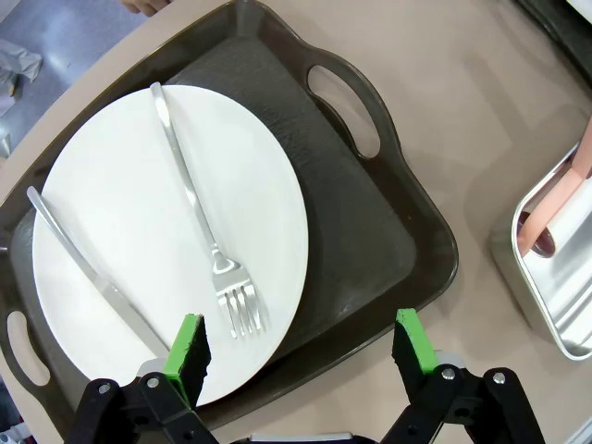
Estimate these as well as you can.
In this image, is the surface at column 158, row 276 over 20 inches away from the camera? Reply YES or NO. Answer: NO.
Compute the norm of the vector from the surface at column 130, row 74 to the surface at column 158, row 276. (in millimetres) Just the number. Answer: 178
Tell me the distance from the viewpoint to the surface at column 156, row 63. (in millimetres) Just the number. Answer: 255
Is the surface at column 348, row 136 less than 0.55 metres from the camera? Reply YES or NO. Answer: YES.
